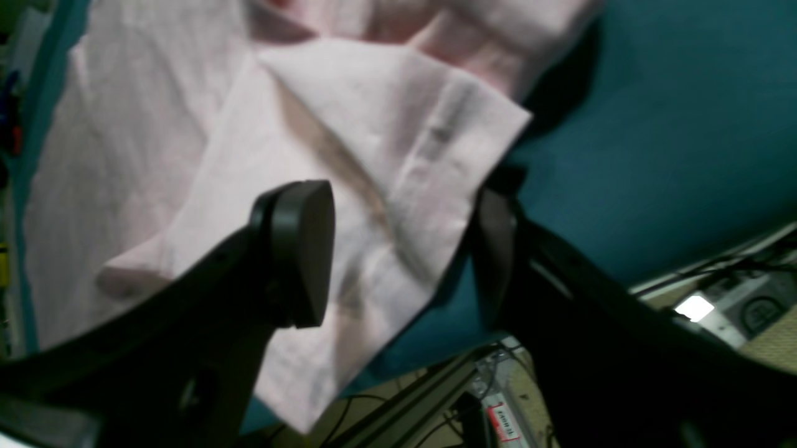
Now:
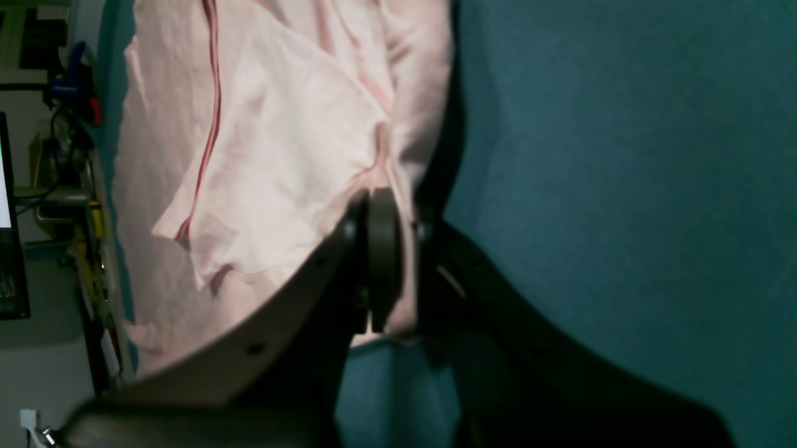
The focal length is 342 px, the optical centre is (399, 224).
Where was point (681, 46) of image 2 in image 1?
out of view
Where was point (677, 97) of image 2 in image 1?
out of view
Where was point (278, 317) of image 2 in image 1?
on the gripper
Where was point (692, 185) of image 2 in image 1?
out of view
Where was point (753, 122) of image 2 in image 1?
out of view
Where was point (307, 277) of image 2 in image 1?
on the gripper
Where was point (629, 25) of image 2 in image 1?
out of view
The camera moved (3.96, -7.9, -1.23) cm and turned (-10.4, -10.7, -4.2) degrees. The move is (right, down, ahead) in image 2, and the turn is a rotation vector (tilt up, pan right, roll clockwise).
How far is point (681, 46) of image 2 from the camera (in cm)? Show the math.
Match in image 1: out of view, so can't triangulate
Estimated depth ≈ 7.2 cm
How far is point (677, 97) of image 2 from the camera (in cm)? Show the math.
Match in image 1: out of view, so can't triangulate
Estimated depth ≈ 7.4 cm
